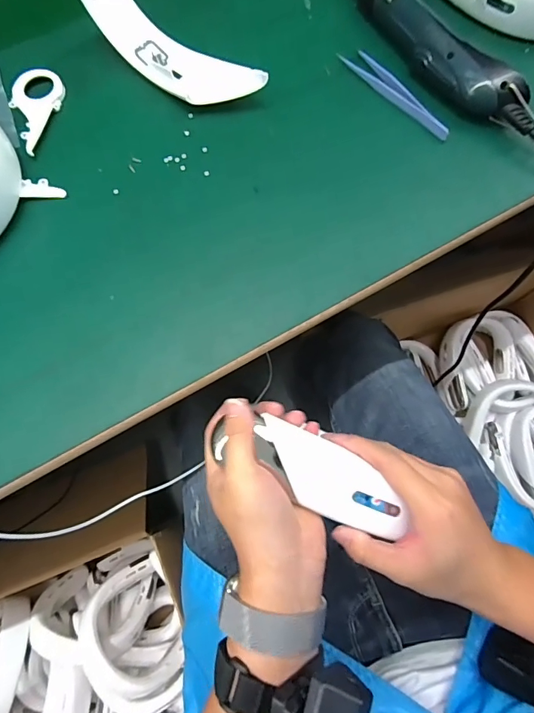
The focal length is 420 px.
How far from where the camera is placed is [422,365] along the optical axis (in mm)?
1083

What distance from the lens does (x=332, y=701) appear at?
24.2cm

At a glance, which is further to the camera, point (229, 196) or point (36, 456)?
point (229, 196)

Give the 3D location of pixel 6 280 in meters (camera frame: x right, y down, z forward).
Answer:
(-0.213, -0.062, 0.343)

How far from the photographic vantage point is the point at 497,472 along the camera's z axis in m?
0.933

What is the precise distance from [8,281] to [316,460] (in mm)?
286

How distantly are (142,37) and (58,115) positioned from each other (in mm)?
110

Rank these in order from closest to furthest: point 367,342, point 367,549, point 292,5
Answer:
point 367,549 → point 292,5 → point 367,342

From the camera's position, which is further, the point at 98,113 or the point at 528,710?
the point at 98,113

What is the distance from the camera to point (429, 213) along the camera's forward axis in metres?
0.350

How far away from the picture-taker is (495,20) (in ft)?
1.254

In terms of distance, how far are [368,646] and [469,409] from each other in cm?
74.9

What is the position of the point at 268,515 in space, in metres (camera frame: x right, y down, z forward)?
(0.001, 0.105, 0.286)

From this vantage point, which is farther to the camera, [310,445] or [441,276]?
[441,276]

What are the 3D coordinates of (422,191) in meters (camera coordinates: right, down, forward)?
(0.132, -0.140, 0.354)

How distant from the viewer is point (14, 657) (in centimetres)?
68.9

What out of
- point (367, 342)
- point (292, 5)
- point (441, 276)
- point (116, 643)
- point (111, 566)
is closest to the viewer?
point (292, 5)

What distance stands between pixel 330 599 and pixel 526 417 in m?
0.796

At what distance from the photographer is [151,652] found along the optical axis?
2.553 feet

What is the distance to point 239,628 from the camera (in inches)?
11.14

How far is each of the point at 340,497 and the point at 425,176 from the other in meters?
0.274

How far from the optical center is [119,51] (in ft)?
1.254

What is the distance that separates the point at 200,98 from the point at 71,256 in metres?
0.175
